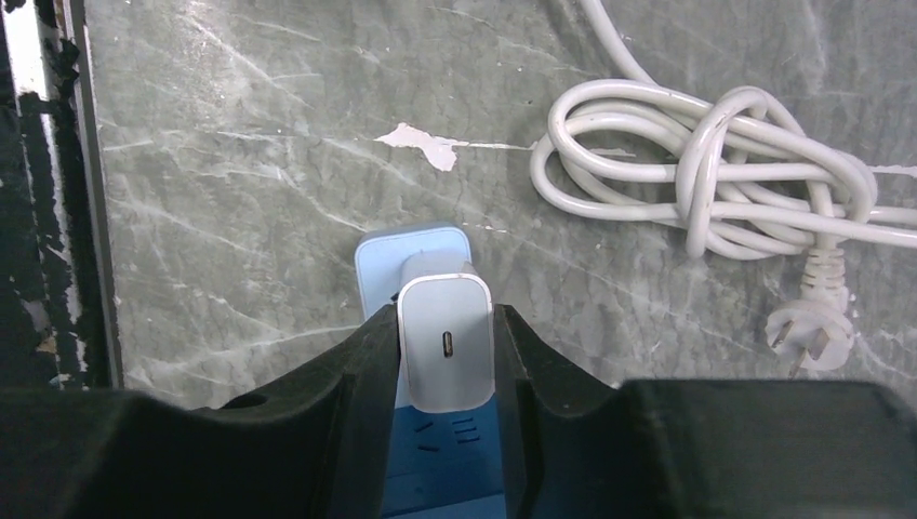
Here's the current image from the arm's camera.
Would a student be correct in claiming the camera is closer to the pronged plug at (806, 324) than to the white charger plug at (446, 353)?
No
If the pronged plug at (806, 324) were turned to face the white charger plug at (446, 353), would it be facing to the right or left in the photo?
Left
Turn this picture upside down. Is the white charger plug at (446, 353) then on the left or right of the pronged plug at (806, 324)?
Right
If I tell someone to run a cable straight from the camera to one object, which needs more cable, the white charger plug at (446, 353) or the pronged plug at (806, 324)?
The pronged plug
